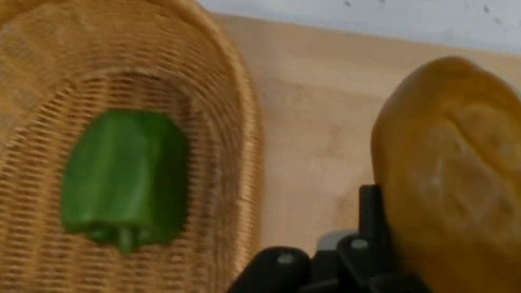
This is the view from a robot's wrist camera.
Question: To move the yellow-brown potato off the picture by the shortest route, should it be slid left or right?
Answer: Right.

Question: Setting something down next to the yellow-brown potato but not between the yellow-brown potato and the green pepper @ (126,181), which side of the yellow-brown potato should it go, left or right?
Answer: Right.

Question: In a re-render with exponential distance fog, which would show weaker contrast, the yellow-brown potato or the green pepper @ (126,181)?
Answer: The green pepper.

